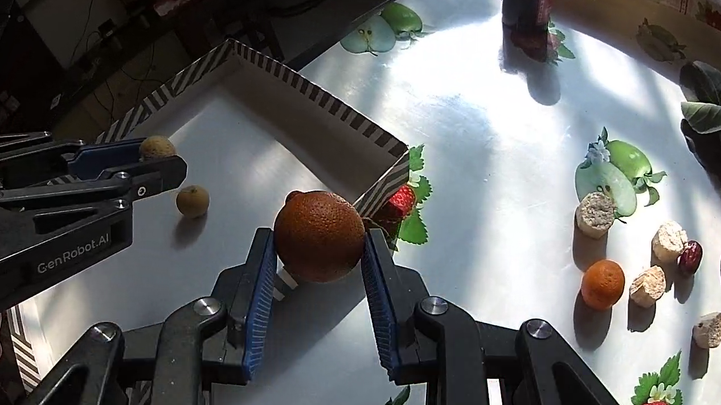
Q: Range to the small yellow fruit at column 193, row 197? (in centimetres) Just the number.
A: 24.3
Q: what is distance of the orange at column 320, row 230 to the camera
(in centimetres) Just the number.
A: 10.9
Q: Give me the width of the orange at column 320, row 230, please. (in centimetres) Just the number.
A: 3.0
Q: how far is the orange at column 320, row 230 from the small yellow fruit at column 193, row 197 in real life
(in centimetres) Just the number.
A: 16.1
